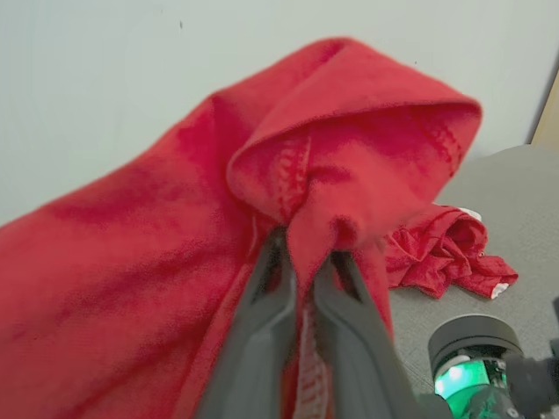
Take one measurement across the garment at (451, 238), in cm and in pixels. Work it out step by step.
Actual span ≈ 9.1 cm
Edge pixels: (451, 283), (452, 208)
Apparent span = √((452 - 451)² + (283 - 208)²) = 75 px
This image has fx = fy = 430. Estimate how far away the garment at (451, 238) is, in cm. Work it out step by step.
Distance = focal length × actual span / apparent span = 430 × 9.1 / 75 = 52.2 cm
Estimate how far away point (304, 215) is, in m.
0.09
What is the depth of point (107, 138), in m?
0.55
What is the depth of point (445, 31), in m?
0.96
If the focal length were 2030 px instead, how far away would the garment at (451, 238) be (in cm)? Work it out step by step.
Distance = focal length × actual span / apparent span = 2030 × 9.1 / 75 = 246.3 cm
